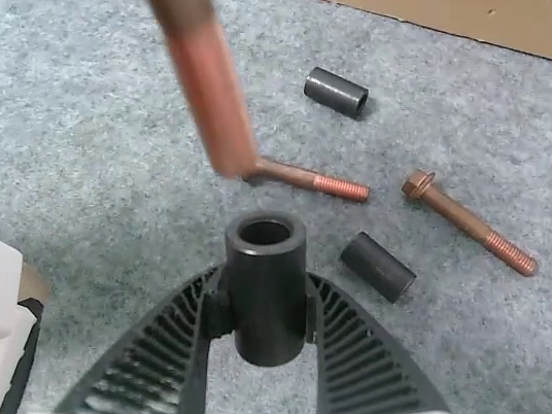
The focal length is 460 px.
What's the z-distance of pixel (182,279) from the camera, in mm?
241mm
Tell me: pixel (28,161) or the black sleeve @ (265,277), which is nearer the camera?
The black sleeve @ (265,277)
Which is farther away in this picture, pixel (471,197) or pixel (88,128)?
Pixel (88,128)
Compute the depth of pixel (495,69) in camera coordinates. Measure in mm.
279mm
How far is the black sleeve @ (265,277) to pixel (28,161), in mm?
223mm
